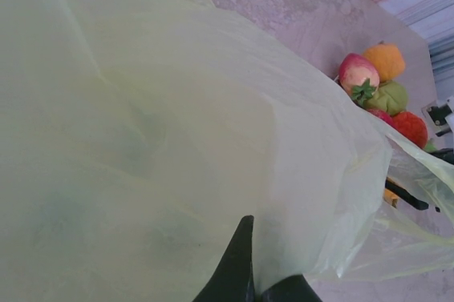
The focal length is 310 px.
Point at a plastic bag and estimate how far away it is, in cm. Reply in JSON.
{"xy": [161, 121], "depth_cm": 26.4}
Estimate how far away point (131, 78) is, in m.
0.25
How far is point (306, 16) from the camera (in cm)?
46.8
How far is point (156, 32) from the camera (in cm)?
25.6
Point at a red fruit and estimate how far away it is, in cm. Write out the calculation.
Location: (411, 125)
Edge pixels: (396, 115), (426, 137)
Apparent span = √((426 − 396)² + (137 − 115)²) = 37 px
Real span ≈ 5.1 cm
Depth = focal length × real span ÷ apparent span = 310 × 5.1 ÷ 37 = 42.7 cm
